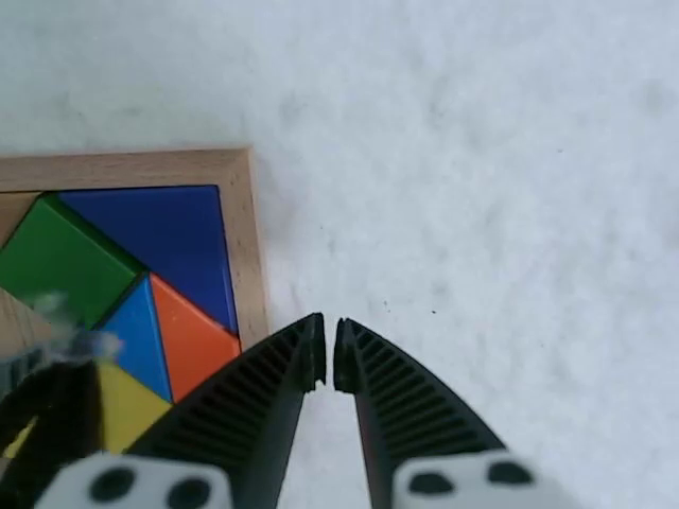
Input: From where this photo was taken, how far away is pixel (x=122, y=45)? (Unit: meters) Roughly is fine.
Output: It's about 0.13m away.
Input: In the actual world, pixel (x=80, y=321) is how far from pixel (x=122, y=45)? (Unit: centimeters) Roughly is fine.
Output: My estimate is 9cm.
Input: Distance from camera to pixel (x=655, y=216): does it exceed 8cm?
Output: yes
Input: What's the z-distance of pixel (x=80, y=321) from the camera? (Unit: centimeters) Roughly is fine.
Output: Roughly 16cm from the viewpoint.
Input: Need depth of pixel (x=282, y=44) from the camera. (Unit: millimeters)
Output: Pixel (x=282, y=44) sits about 127mm away.
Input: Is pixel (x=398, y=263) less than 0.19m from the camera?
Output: yes
